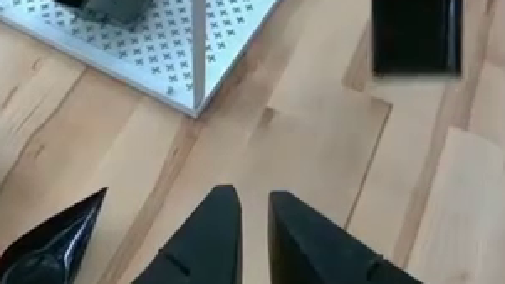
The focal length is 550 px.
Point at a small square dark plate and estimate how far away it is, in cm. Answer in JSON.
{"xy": [416, 21], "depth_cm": 32.5}
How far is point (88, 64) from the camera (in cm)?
43.5
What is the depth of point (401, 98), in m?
0.420
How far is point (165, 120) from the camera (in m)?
0.408
